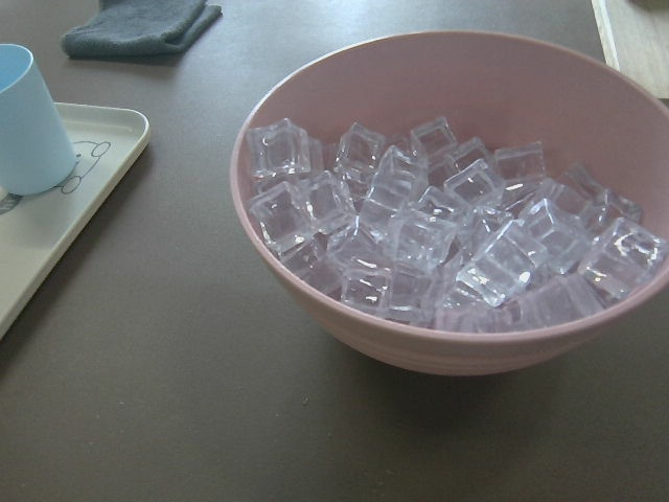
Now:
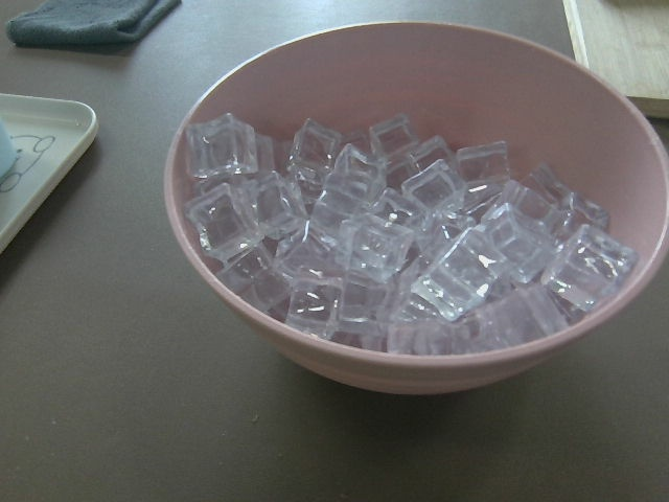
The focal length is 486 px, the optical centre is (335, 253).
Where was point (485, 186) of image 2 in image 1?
[521, 185]
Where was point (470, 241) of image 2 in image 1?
[512, 233]
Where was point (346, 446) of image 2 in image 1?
[391, 426]
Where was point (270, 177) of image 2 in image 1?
[320, 176]
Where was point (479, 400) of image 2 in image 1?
[516, 386]
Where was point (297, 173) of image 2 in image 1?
[344, 173]
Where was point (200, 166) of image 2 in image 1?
[258, 167]
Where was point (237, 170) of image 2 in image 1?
[291, 171]
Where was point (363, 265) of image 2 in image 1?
[408, 257]
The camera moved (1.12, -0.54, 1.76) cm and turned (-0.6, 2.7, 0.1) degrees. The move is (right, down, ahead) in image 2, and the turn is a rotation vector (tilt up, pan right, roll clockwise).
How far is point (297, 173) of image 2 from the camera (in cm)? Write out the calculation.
Same point in image 1: (344, 173)
Lens distortion: small
Corrected for the turn = (344, 173) rotated by (0.6, -2.7, -0.1) degrees = (321, 168)
Parallax in x = 321 - 297 = 24 px
Pixels from centre = 321 - 335 = -14 px
Depth = (focal length × move right - pixels from centre × move ahead) / parallax = (486 × 1.12 - (-14) × 1.76) / 24 = (544.32 - (-24.64)) / 24 = 568.96 / 24 = 23.7 cm
